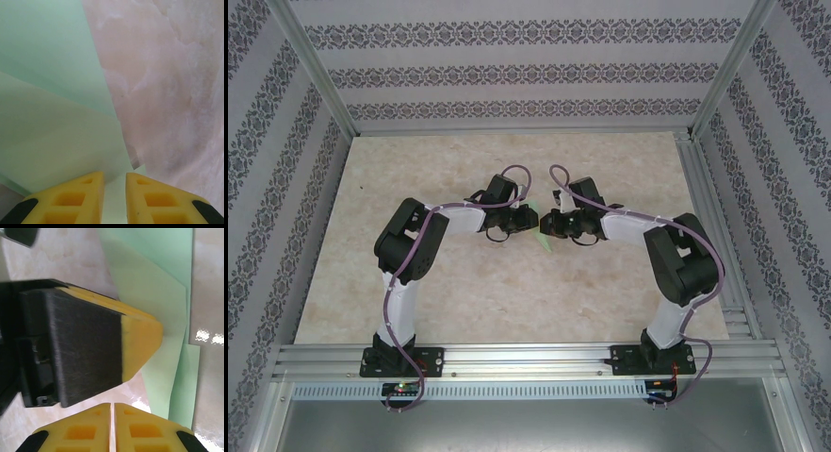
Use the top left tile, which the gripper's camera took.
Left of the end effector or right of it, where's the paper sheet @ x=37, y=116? Left.
